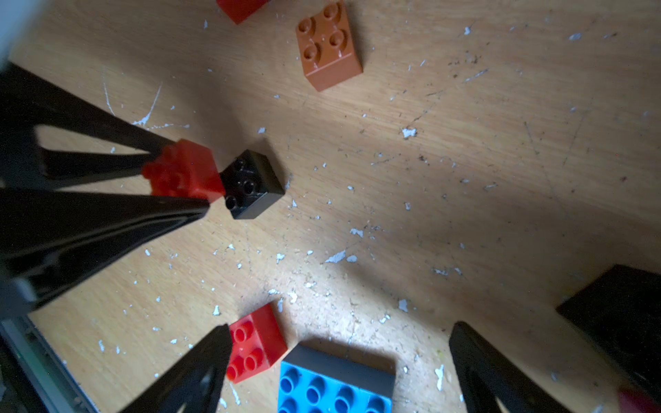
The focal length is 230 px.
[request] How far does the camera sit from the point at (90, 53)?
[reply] 9.9 in
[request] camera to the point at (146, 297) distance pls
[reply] 8.0 in
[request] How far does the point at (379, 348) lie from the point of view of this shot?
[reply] 5.2 in
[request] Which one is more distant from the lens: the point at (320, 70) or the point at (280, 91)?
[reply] the point at (280, 91)
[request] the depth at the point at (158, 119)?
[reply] 8.2 in
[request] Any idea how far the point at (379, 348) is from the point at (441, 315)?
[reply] 1.6 in
